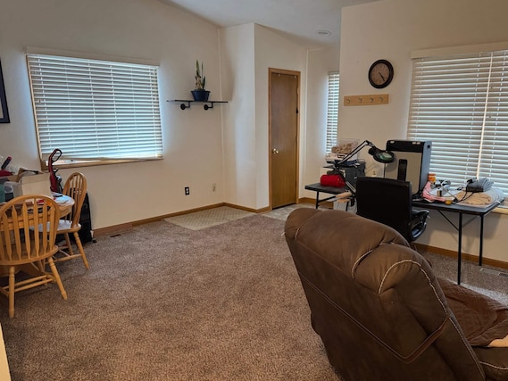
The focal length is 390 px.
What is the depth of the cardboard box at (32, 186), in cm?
288.1
